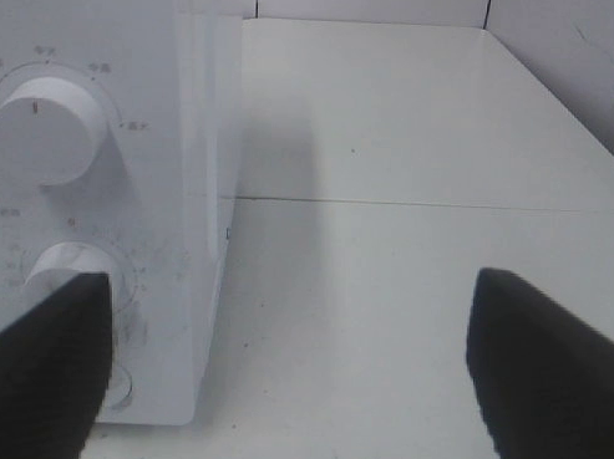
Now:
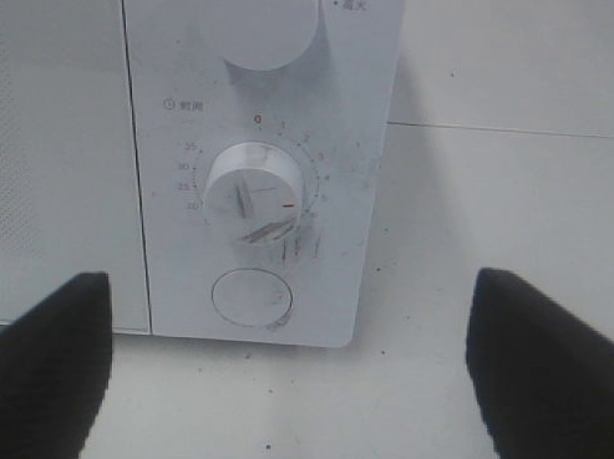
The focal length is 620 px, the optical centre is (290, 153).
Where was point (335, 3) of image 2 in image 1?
[121, 125]
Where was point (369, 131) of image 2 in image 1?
[171, 228]
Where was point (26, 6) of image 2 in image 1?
out of view
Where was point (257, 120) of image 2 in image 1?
[71, 222]
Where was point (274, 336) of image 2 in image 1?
[121, 417]
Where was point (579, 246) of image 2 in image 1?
[440, 312]
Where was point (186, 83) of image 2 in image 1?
[2, 195]
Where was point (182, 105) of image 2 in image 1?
[2, 213]
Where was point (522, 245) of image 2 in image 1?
[387, 313]
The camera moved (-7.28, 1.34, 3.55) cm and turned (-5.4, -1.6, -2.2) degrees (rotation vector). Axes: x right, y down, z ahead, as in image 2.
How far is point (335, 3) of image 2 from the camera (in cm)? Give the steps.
In image 1: (121, 125)
Lens distortion: small
Corrected for the turn = (121, 125) rotated by (5.4, 1.6, 2.2) degrees = (140, 60)
Parallax in x = 140 − 335 = -195 px
Pixels from centre = 140 − 290 = -150 px
Depth = (focal length × move right − pixels from centre × move ahead) ÷ parallax = (620 × (-7.28) − (-150) × 3.55) ÷ (-195) = (-4513.6 − (-532.5)) ÷ (-195) = -3981.1 ÷ (-195) = 20.4 cm
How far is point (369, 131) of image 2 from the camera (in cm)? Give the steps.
In image 1: (171, 228)
Lens distortion: small
Corrected for the turn = (171, 228) rotated by (5.4, 1.6, 2.2) degrees = (188, 165)
Parallax in x = 188 − 369 = -181 px
Pixels from centre = 188 − 290 = -102 px
Depth = (focal length × move right − pixels from centre × move ahead) ÷ parallax = (620 × (-7.28) − (-102) × 3.55) ÷ (-181) = (-4513.6 − (-362.1)) ÷ (-181) = -4151.5 ÷ (-181) = 22.9 cm
